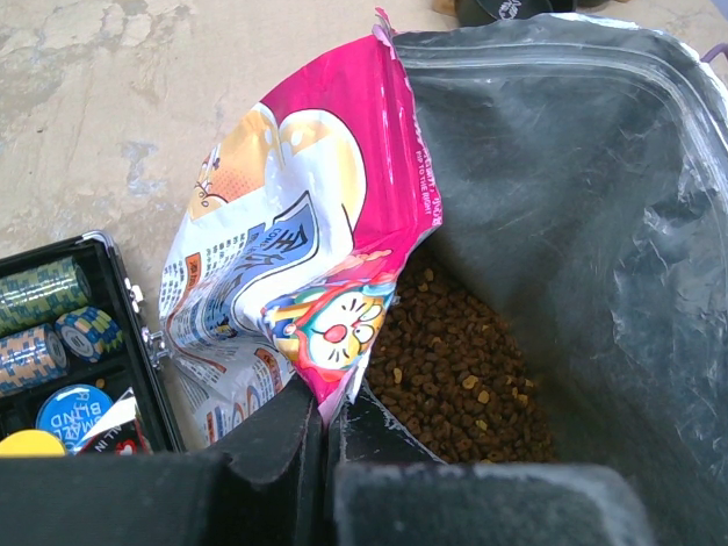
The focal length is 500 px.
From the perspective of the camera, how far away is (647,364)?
0.659 feet

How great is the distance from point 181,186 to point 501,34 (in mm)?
339

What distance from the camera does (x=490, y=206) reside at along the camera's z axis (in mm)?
243

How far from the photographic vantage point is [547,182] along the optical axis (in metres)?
0.223

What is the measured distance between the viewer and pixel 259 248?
6.51 inches

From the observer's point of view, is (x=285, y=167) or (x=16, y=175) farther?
(x=16, y=175)

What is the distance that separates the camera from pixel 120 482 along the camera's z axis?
32mm

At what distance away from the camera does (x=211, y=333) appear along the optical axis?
0.167 metres

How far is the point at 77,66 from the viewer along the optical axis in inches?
18.08

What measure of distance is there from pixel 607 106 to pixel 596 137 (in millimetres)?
15

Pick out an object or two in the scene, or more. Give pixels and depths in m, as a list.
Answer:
- foil pet-food bag (292, 244): 0.151 m
- kibble (453, 366): 0.332 m

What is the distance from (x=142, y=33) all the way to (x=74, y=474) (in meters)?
0.553

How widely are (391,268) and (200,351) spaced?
96 mm

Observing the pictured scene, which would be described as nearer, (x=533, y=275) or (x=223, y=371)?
(x=223, y=371)

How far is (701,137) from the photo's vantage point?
0.542ft

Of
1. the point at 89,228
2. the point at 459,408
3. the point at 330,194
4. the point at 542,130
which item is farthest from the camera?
the point at 89,228

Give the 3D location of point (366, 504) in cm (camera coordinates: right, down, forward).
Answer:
(0.0, 1.5, 3.2)

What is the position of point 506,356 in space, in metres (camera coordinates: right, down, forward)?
(0.095, 0.055, 0.333)
